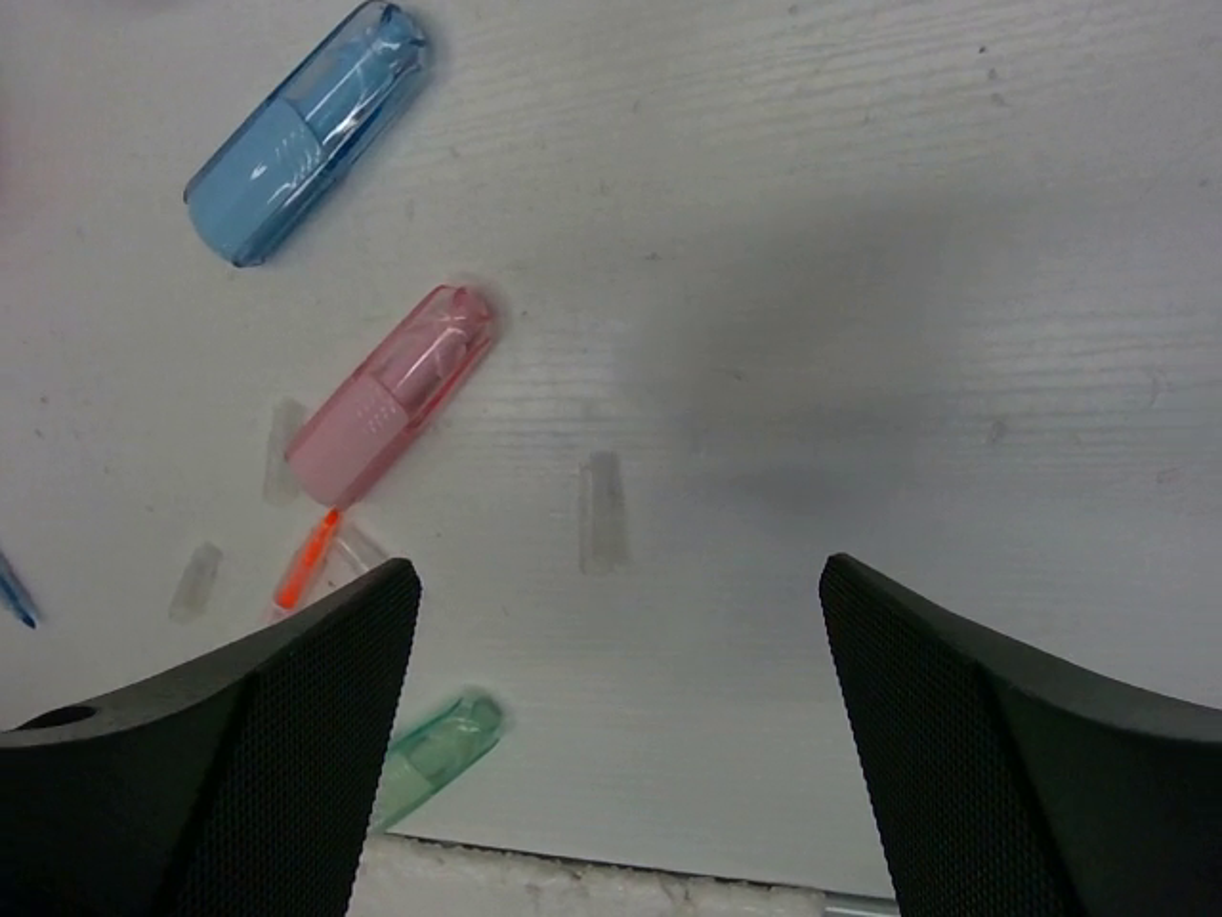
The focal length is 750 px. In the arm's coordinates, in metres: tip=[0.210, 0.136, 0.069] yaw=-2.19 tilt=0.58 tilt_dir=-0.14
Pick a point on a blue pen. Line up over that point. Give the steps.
Blue pen: at (14, 591)
Where the gripper would land: (688, 454)
Error right in the picture ~ -0.277 m
Error up in the picture ~ -0.084 m
Picture right, in the arm's axes = (cos(yaw), sin(yaw)) = (cos(-2.19), sin(-2.19)) = (-0.580, -0.814)
Picture up, in the arm's axes = (-sin(yaw), cos(yaw)) = (0.814, -0.580)
Move = error right * picture right + error up * picture up = -0.277 * (-0.580, -0.814) + (-0.084) * (0.814, -0.580) = (0.092, 0.274) m
Goal = tip + move = (0.210, 0.136) + (0.092, 0.274) = (0.302, 0.410) m
Length of the move = sqrt(0.092**2 + 0.274**2) = 0.289 m
Lined up before the move (within 0.02 m)? 0.289 >= 0.02, so no
